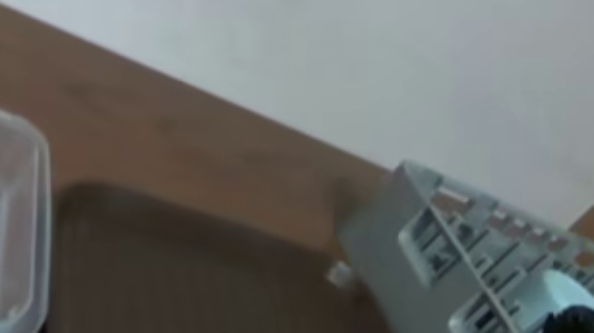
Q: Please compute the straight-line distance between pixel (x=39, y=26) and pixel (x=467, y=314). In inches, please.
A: 18.0 inches.
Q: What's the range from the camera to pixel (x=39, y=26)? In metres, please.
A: 0.580 metres.
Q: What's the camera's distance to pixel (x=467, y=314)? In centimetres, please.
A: 50.5 centimetres.
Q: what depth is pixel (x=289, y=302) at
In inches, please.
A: 19.9 inches.
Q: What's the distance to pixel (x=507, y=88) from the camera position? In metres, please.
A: 0.854 metres.
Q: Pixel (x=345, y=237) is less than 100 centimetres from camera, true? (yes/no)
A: Yes.
